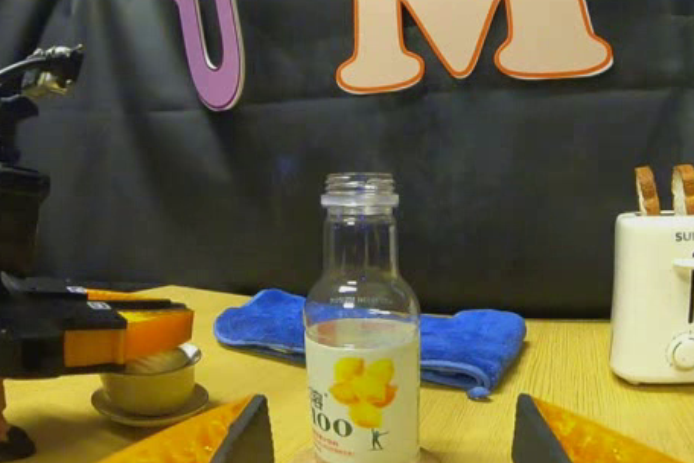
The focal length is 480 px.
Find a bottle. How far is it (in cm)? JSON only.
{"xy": [359, 311], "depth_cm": 24.7}
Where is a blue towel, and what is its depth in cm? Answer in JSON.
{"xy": [474, 341], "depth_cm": 47.4}
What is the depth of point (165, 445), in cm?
10.8
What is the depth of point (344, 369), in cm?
24.2
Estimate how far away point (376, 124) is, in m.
0.712
